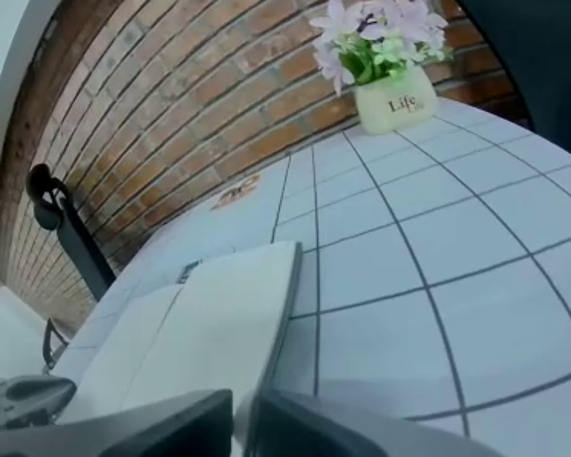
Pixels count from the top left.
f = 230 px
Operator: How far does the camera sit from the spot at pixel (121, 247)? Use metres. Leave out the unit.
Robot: 0.807
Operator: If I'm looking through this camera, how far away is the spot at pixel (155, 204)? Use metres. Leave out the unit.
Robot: 0.680
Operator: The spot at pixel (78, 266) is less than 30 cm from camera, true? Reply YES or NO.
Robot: NO.
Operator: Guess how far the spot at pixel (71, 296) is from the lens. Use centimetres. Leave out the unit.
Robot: 116.3
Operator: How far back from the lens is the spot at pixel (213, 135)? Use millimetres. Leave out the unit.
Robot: 554
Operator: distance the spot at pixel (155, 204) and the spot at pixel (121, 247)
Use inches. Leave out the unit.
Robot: 12.7
